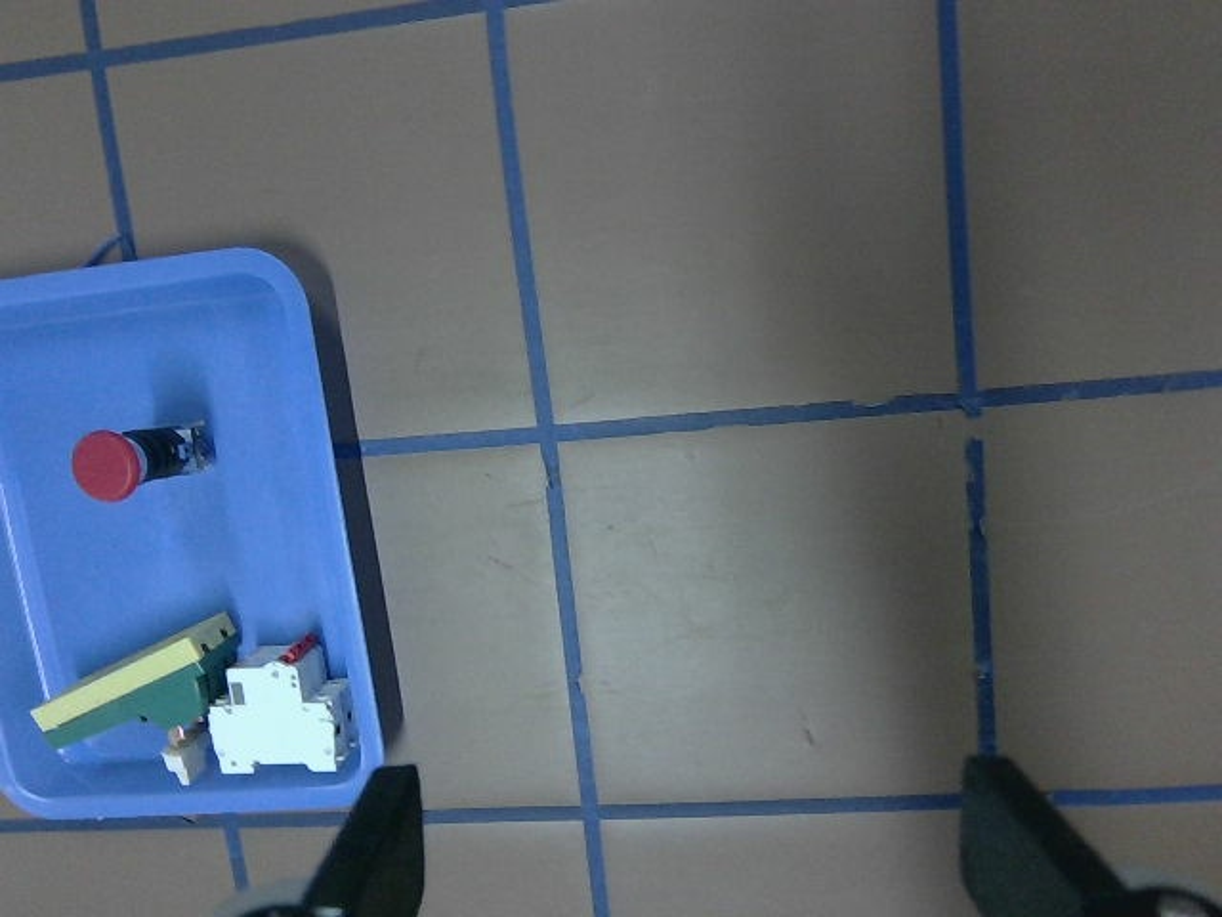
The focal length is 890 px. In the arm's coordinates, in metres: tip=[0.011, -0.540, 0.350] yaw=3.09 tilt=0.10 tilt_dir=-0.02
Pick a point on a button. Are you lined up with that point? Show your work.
Button: pixel (130, 461)
Where the gripper would land: (705, 487)
Error right in the picture: about -0.299 m
Error up in the picture: about 0.028 m
Picture right, in the arm's axes = (cos(yaw), sin(yaw)) = (cos(3.09), sin(3.09)) = (-0.999, 0.052)
Picture up, in the arm's axes = (-sin(yaw), cos(yaw)) = (-0.052, -0.999)
Move = error right * picture right + error up * picture up = -0.299 * (-0.999, 0.052) + 0.028 * (-0.052, -0.999) = (0.297, -0.044) m
Target = tip + move = (0.011, -0.540) + (0.297, -0.044) = (0.308, -0.584) m
Length of the move = sqrt(0.297^2 + (-0.044)^2) = 0.300 m
Lined up (within 0.02 m)? 0.300 >= 0.02, so no
